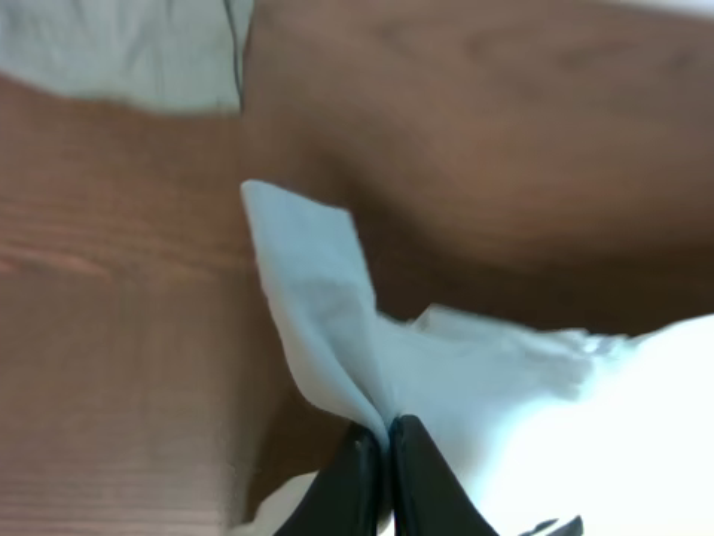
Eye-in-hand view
How far away from the viewer does the point at (113, 447) sit? Answer in centimeters. Round it. Just the number.
33
What is the depth value of the point at (88, 508)? Answer in centimeters. Round it. Just the number.
31
depth from camera for the point at (58, 477)
Answer in centimeters. Round it. Just the number.
32
Which of the point at (426, 189) and the point at (46, 501) is at the front, depth-wise?
point at (46, 501)
How far away from the viewer does the point at (301, 79) sit? Answer in centimeters. Round it. Just the number.
43
In this picture, how far from the camera is the point at (397, 173)? Answer in centimeters. Round it. Just the number.
42
